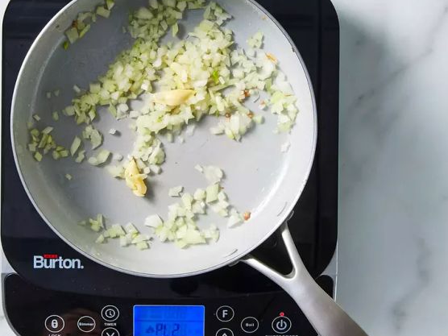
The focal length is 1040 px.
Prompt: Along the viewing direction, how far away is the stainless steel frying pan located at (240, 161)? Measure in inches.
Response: About 37.3 in.

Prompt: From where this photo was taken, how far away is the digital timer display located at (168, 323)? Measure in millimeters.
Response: About 965 mm.

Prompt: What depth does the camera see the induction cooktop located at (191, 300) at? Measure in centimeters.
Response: About 95.9 cm.

